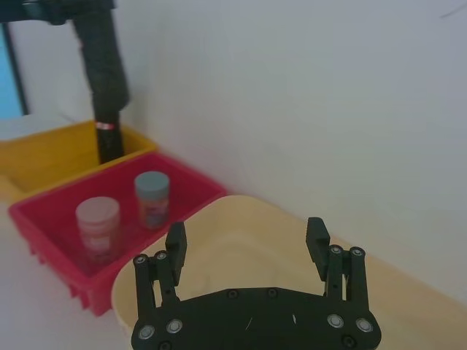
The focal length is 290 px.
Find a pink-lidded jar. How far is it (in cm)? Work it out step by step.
Location: (98, 214)
Endpoints: (97, 197), (99, 262)
Size in the image = √((99 - 97)² + (262 - 197)²) = 65 px
Physical size ≈ 8.5 cm
Distance from the camera = focal length × physical size / size in the image = 290 × 8.5 / 65 = 37.9 cm
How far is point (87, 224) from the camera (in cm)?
33.9
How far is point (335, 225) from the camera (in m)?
0.385
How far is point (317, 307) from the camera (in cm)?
10.7
